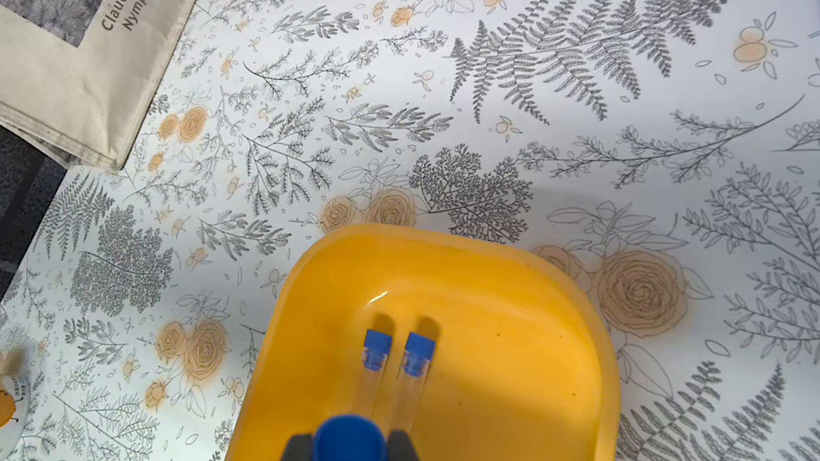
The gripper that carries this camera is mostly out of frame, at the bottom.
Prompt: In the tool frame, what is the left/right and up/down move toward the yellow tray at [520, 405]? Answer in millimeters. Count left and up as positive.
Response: (-87, -105)

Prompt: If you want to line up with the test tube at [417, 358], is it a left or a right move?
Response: right

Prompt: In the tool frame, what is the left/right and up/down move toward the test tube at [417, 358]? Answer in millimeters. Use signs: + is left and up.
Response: (-39, -102)

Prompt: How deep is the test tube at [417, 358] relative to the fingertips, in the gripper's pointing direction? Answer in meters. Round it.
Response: 0.13

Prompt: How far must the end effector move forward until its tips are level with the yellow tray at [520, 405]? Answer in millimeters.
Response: 103

